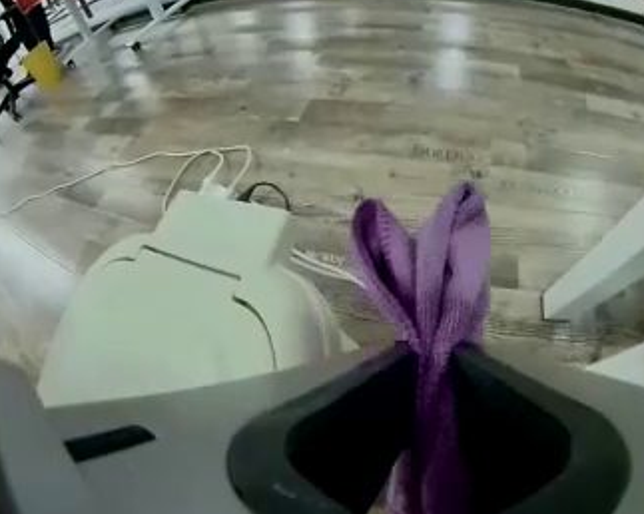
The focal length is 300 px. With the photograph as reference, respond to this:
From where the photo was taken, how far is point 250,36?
1185 mm

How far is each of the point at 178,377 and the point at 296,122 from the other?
2.610ft

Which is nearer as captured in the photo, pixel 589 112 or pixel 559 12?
pixel 589 112

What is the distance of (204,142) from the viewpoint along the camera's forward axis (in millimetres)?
905

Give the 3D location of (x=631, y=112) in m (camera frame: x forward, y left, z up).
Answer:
(0.516, -0.904, 0.418)

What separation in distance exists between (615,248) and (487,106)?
62.6cm

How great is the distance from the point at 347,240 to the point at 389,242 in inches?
20.16

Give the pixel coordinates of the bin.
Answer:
(42, 64)

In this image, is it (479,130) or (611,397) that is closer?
(611,397)

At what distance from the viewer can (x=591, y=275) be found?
0.28 m

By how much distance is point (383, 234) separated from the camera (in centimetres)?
12.2

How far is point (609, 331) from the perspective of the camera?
0.39 metres

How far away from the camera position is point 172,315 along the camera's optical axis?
183 millimetres

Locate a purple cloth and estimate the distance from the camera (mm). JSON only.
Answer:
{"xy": [429, 265], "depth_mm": 108}

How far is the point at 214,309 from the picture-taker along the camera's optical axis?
178 mm

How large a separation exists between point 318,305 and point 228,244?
0.07 metres

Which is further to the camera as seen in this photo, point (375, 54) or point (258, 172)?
point (375, 54)

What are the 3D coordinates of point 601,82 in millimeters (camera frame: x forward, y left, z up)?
(589, -880, 563)

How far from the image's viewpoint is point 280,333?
0.16m
